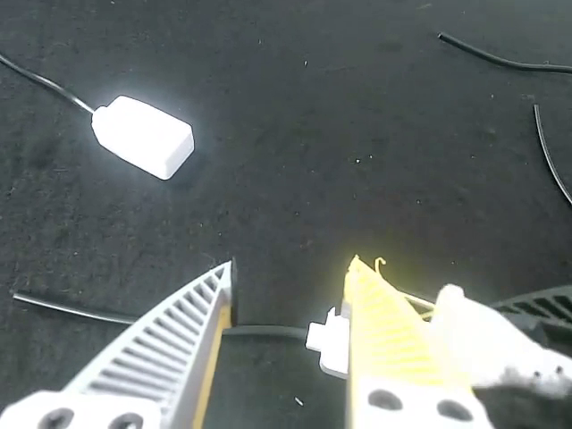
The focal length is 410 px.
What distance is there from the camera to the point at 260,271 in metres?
0.201

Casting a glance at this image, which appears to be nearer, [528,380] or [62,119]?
[528,380]

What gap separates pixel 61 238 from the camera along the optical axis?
198 mm

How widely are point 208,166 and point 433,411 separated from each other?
0.601 feet

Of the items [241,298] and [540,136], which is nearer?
[241,298]

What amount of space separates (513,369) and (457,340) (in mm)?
13

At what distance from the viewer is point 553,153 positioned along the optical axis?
10.14 inches

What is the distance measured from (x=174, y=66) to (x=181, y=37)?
0.029 m

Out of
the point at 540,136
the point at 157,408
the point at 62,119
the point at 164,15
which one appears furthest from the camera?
the point at 164,15

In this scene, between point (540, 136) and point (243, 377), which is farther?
point (540, 136)

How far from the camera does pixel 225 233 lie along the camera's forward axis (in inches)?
8.25

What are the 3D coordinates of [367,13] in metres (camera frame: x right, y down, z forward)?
(0.070, -0.149, 0.313)

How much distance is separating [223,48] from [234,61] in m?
0.014

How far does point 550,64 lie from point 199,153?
0.872 ft

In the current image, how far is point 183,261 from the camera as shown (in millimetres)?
199

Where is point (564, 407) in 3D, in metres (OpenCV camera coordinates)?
(0.062, 0.043, 0.086)

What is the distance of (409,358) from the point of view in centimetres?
8.0

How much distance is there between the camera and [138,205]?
0.212 m

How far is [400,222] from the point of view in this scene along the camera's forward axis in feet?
0.732

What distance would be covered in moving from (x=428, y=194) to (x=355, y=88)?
8.9 cm

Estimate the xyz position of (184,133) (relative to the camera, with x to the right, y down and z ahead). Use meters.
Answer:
(-0.048, -0.040, 0.215)

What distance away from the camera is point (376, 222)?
8.73 inches

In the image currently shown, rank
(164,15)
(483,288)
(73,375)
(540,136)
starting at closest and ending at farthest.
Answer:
(73,375), (483,288), (540,136), (164,15)
